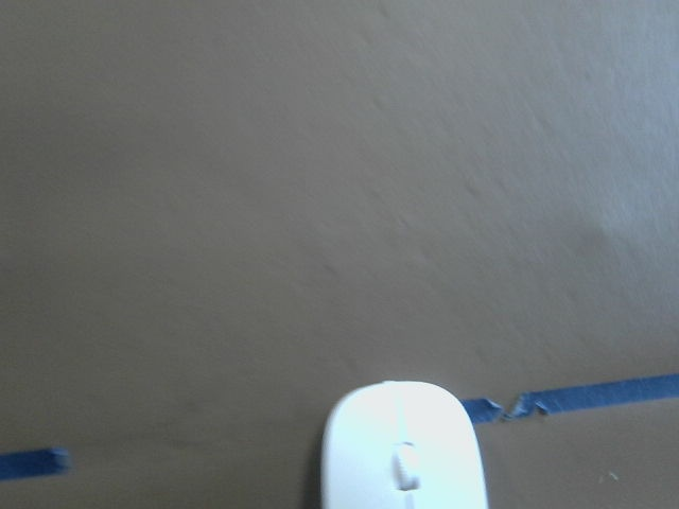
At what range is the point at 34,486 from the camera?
177mm

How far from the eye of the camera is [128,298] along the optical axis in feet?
0.609

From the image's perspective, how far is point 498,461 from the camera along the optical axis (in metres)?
0.197

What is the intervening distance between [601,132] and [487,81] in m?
0.055

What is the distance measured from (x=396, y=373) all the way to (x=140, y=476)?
0.337ft

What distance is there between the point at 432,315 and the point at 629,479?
0.107 m

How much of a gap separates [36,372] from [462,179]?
0.588 feet

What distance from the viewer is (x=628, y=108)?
0.707 feet

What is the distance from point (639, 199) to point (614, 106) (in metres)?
0.042

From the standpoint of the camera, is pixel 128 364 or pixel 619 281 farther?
pixel 619 281

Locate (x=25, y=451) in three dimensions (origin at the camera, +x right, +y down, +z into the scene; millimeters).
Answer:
(-113, 70, 177)

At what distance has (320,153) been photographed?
0.198 meters

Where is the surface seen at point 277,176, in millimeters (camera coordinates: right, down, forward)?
(-25, -32, 195)

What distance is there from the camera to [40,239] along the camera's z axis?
0.600 feet

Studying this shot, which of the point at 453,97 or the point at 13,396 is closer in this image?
the point at 13,396

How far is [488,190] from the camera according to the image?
205mm

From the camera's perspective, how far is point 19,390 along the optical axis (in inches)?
7.03

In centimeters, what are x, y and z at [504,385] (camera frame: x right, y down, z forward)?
(6.7, 5.2, 20.0)

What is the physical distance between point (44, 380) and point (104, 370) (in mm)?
21

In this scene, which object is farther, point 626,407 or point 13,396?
point 626,407

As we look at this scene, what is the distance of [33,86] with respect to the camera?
0.612 ft
